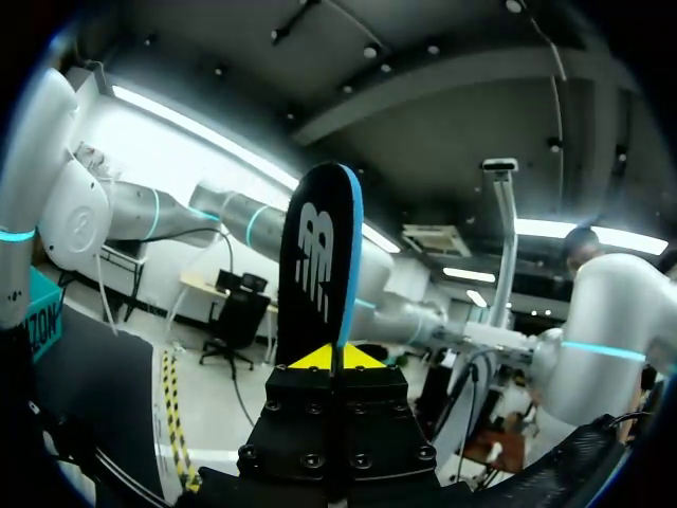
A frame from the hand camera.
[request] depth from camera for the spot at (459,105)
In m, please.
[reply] Roughly 1.59 meters
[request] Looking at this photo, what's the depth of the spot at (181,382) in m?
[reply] Roughly 1.33 meters
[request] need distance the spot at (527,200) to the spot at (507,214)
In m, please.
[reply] Roughly 2.74 meters
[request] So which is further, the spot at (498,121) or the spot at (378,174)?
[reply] The spot at (378,174)
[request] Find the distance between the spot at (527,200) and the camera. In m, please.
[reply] Roughly 2.14 meters
